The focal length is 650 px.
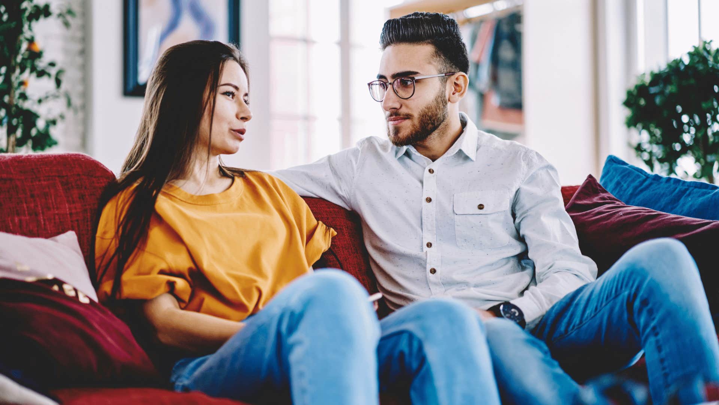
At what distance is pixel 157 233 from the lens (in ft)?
4.62

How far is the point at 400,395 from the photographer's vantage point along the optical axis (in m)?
1.23

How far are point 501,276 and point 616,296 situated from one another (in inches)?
16.4

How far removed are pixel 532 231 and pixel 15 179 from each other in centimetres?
124

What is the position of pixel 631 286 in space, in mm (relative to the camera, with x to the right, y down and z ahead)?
(528, 162, 1266)

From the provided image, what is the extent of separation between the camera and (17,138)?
2953mm

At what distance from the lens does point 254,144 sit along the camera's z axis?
4.34 meters

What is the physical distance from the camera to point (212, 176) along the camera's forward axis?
1612 millimetres

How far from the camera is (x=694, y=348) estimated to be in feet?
3.80

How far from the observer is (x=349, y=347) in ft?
3.28

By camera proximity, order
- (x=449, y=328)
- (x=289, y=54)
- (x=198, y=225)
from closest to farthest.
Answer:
(x=449, y=328) → (x=198, y=225) → (x=289, y=54)

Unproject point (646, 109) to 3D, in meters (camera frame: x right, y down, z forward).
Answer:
(1.38, -0.44, 3.13)

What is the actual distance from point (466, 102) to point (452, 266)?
3045mm

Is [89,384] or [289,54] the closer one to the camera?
[89,384]

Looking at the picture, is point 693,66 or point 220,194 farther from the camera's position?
point 693,66

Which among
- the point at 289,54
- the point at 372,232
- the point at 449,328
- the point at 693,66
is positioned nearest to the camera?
the point at 449,328

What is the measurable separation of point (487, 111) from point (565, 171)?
672 millimetres

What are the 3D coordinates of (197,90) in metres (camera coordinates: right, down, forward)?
(-0.38, -0.27, 1.55)

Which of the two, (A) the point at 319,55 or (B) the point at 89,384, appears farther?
(A) the point at 319,55

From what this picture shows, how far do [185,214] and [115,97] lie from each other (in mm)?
2700

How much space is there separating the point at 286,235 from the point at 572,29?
10.5ft

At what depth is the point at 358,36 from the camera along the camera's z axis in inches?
191

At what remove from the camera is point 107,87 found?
150 inches
